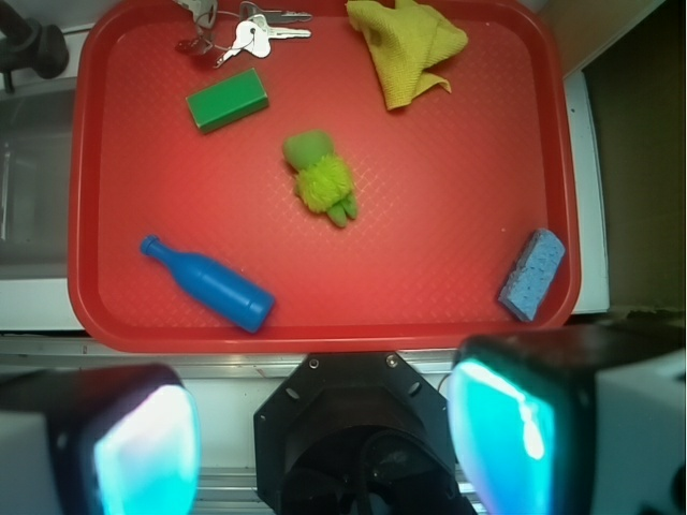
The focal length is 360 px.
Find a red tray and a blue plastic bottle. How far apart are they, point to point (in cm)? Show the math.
Red tray: pixel (98, 215), depth ≈ 28.4 cm
Blue plastic bottle: pixel (209, 283), depth ≈ 25.9 cm
Offset in the image plane ≈ 11.7 cm
Depth offset = 28.4 − 25.9 = 2.5 cm
Distance = √(offset in the image plane² + depth offset²) = √(11.7² + 2.5²) = 12.0 cm
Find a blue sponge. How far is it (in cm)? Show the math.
Location: (534, 274)
Opposite edges: (512, 313), (554, 234)
Span in pixels = √((554 − 512)² + (313 − 234)²) = 89 px
True span ≈ 7.1 cm
Depth = focal length × true span ÷ span in pixels = 360 × 7.1 ÷ 89 = 28.7 cm
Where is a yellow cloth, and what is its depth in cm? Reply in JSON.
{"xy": [408, 45], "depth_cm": 26.4}
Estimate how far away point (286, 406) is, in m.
0.257
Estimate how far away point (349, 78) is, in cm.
29.3
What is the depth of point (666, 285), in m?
0.247
